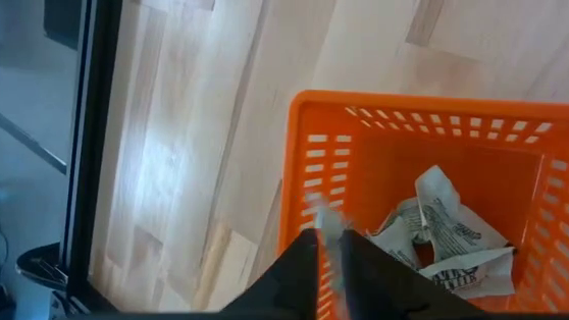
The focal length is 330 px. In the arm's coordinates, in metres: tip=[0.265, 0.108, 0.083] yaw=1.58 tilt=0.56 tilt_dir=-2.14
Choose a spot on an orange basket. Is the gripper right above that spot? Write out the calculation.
Orange basket: at (526, 156)
Spot straight below the gripper: (385, 215)
Error right in the picture: about 0.063 m
Error up in the picture: about 0.030 m
Picture right, in the arm's axes = (cos(yaw), sin(yaw)) = (cos(1.58), sin(1.58)) = (-0.009, 1.000)
Picture up, in the arm's axes = (-sin(yaw), cos(yaw)) = (-1.000, -0.009)
Move = error right * picture right + error up * picture up = 0.063 * (-0.009, 1.000) + 0.030 * (-1.000, -0.009) = (-0.031, 0.063) m
Goal = tip + move = (0.265, 0.108) + (-0.031, 0.063) = (0.234, 0.171) m
Distance to move = sqrt((-0.031)^2 + 0.063^2) = 0.070 m
Lined up (within 0.02 m)? 0.070 >= 0.02, so no
